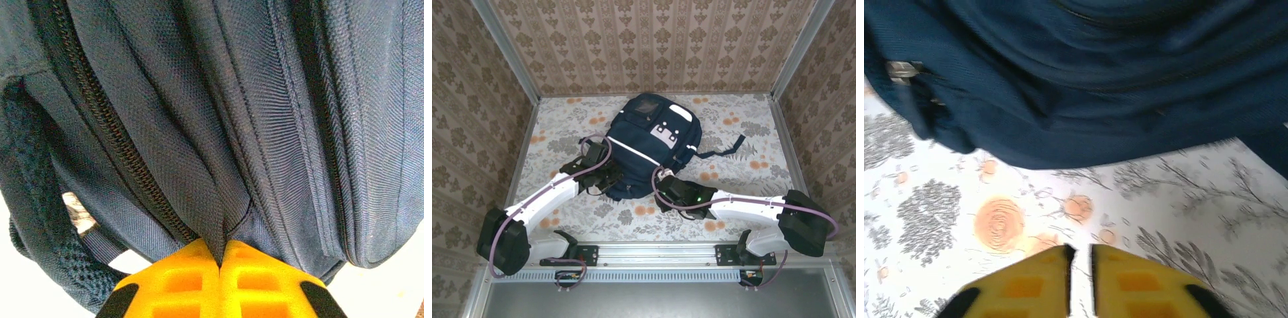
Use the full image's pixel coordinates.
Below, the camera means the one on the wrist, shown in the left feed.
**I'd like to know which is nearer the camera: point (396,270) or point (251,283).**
point (251,283)

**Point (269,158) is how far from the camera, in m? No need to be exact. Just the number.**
0.08

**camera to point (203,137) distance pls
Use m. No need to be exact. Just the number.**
0.07

